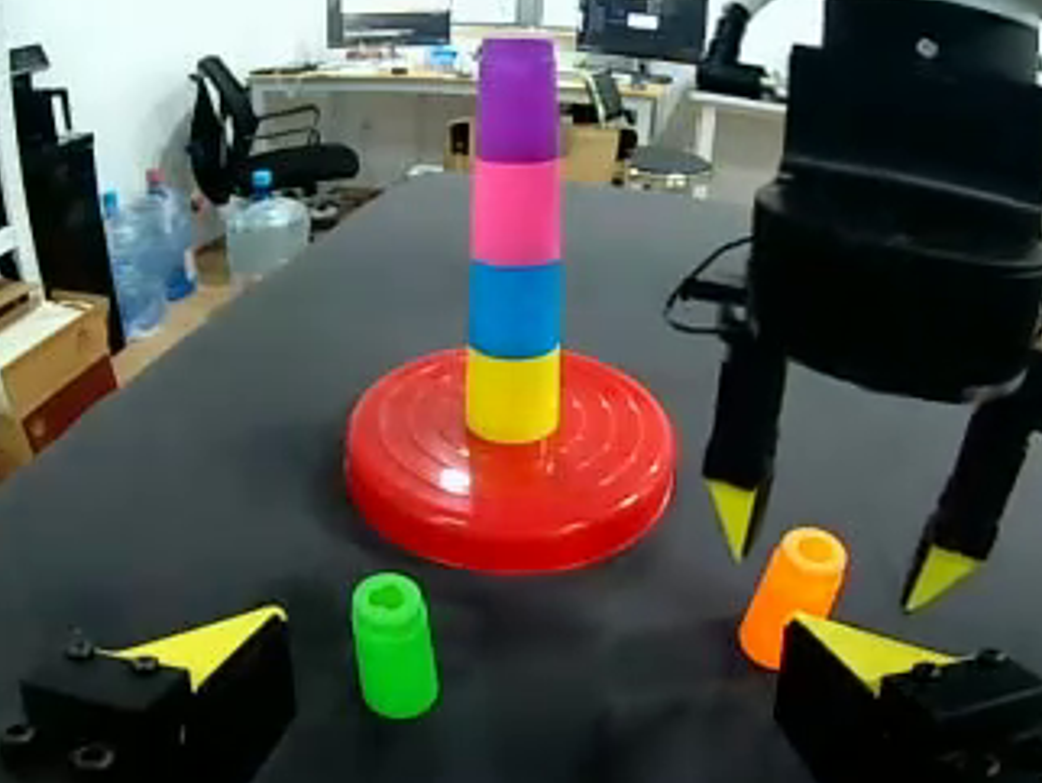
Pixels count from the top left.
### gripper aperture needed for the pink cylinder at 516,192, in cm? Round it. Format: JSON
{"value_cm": 4}

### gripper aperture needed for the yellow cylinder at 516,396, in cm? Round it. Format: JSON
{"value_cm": 4}

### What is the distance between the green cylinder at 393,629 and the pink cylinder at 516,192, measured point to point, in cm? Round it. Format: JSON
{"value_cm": 18}

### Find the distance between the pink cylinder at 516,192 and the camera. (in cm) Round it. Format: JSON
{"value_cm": 28}

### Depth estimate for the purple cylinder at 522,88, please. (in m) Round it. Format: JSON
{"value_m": 0.26}

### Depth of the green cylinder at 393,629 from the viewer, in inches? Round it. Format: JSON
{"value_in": 8}

